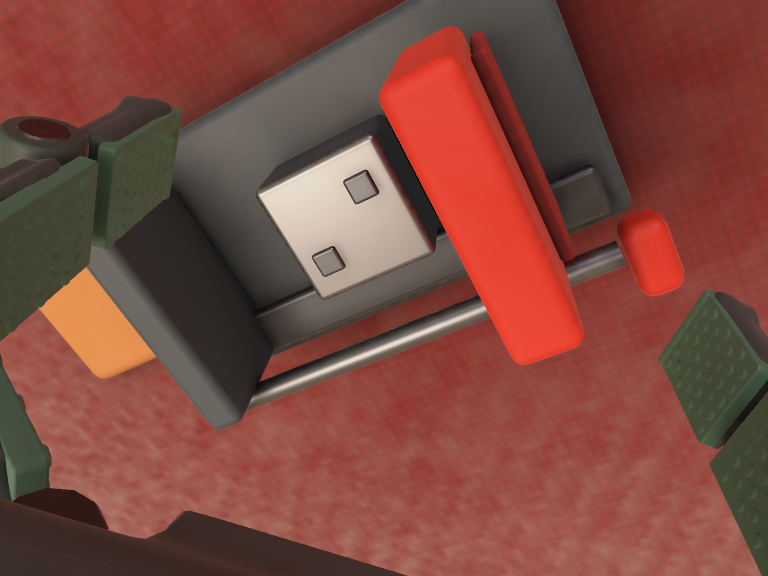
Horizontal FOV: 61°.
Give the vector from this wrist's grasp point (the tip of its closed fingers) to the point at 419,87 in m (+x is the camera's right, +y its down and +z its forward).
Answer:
(-0.003, -0.043, 0.011)

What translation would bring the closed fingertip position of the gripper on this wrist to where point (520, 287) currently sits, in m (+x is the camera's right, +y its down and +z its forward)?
(0.030, 0.012, 0.037)

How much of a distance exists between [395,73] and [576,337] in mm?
102

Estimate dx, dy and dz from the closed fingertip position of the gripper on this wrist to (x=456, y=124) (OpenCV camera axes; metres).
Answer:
(0.007, -0.034, 0.015)

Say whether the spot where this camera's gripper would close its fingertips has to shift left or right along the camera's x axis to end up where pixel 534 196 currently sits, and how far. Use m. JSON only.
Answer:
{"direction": "right", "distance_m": 0.042}

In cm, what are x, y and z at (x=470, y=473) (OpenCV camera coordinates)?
(5.8, 12.5, 43.8)

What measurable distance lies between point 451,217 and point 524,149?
52 millimetres

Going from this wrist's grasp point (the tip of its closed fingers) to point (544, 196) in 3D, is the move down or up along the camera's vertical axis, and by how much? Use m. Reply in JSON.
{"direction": "up", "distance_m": 0.021}

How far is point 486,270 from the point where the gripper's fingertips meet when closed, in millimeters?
41

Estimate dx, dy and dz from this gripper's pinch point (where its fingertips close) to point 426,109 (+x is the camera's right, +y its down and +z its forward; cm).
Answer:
(-0.1, -3.8, 1.4)

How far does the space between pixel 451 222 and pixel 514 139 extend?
0.051 meters

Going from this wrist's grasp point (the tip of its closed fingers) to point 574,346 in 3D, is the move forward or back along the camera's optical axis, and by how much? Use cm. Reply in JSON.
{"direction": "forward", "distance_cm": 4.6}

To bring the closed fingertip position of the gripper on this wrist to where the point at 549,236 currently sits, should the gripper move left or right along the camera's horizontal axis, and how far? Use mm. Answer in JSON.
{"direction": "right", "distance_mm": 48}

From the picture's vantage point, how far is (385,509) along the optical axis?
0.463 metres

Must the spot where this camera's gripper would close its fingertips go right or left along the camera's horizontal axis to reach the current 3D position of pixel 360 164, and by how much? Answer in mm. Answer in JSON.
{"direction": "left", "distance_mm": 23}

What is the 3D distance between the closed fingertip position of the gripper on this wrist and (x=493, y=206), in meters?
0.034

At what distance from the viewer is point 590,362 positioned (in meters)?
0.387

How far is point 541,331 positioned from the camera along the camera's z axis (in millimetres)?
213

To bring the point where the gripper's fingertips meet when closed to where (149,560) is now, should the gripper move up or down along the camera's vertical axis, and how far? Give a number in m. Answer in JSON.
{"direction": "down", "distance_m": 0.031}

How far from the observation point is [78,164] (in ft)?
0.396
